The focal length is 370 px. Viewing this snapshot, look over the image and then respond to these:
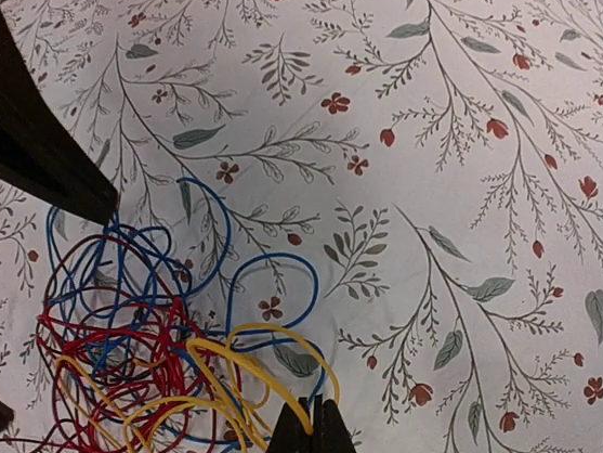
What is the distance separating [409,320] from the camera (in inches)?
6.96

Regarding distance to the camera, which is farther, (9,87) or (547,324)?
(547,324)

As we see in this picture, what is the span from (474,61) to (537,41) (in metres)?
0.074

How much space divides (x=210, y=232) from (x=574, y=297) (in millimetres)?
213

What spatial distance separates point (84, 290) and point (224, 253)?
0.093m

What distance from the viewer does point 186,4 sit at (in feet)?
0.889

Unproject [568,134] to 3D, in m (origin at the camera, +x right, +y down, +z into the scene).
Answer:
(0.183, -0.063, 0.201)

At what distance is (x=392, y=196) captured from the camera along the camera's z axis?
0.651ft

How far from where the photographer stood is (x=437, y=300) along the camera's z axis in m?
0.178

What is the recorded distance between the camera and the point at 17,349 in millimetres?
188

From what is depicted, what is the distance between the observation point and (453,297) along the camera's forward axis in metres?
0.178

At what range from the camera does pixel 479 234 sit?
0.613 ft

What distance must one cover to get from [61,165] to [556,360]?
0.235 m

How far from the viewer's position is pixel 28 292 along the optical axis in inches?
7.86

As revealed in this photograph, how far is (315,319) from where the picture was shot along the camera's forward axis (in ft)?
0.595

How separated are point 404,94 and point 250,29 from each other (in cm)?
12.7

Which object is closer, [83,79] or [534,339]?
[534,339]

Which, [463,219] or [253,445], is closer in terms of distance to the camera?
[253,445]

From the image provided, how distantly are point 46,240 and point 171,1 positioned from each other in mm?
228

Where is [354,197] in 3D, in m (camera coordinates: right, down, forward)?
(0.029, -0.016, 0.200)

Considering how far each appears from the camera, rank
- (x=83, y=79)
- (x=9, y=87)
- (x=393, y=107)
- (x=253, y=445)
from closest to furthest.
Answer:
(x=9, y=87) < (x=253, y=445) < (x=393, y=107) < (x=83, y=79)

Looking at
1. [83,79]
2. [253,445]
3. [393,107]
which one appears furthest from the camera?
[83,79]

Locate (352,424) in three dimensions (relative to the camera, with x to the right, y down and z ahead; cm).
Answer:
(2.5, 9.7, 16.3)
